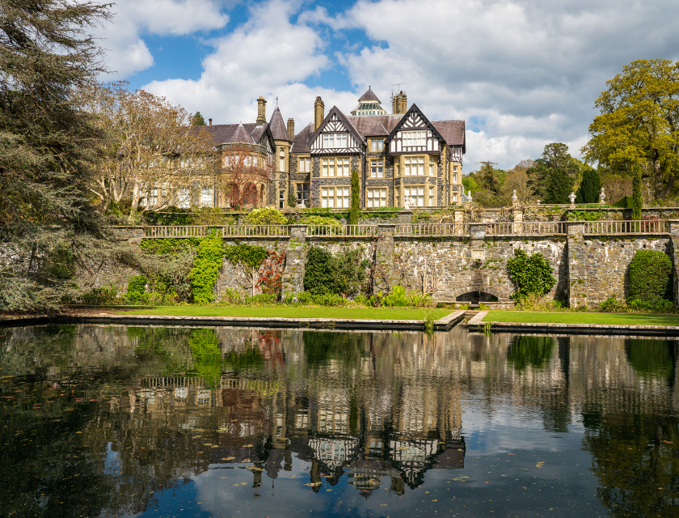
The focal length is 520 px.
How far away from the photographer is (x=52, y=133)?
1994cm

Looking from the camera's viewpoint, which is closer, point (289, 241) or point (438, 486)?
point (438, 486)

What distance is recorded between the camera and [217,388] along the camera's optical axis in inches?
375

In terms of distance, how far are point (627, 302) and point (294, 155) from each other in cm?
3546

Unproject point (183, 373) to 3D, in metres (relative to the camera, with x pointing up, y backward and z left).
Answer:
(-2.39, -10.74, 3.26)

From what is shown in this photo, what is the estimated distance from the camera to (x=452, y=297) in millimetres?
26547

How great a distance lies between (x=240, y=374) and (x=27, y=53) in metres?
15.8

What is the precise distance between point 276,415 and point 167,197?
30.1 metres

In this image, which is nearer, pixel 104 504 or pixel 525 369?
pixel 104 504

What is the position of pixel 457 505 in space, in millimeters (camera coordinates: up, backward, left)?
(-2378, -4977, -1144)

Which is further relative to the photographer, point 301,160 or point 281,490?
point 301,160

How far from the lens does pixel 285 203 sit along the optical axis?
50.8 meters

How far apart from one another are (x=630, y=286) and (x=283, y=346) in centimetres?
1809

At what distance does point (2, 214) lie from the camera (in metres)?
19.8

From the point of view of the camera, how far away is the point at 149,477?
5590 millimetres

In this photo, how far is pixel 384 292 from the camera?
87.5 feet

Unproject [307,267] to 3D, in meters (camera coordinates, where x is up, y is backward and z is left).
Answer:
(-0.44, -26.83, 1.66)

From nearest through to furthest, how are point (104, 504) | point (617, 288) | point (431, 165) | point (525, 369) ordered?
1. point (104, 504)
2. point (525, 369)
3. point (617, 288)
4. point (431, 165)

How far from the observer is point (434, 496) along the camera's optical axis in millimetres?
5180

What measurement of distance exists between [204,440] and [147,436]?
2.65ft

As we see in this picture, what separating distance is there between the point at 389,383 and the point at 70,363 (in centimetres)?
736

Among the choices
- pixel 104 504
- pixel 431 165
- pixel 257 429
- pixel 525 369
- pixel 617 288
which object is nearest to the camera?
pixel 104 504

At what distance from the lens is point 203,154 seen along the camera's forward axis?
3553 centimetres
